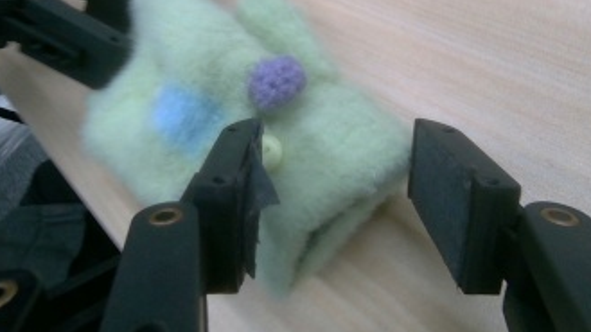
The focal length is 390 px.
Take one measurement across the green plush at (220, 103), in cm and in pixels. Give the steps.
Physical size ≈ 10.2 cm
Opposite edges: (133, 20), (353, 231)
Apparent size = √((353 − 133)² + (231 − 20)²) = 305 px
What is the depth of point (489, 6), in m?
0.152
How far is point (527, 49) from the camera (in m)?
0.138
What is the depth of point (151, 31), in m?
0.122
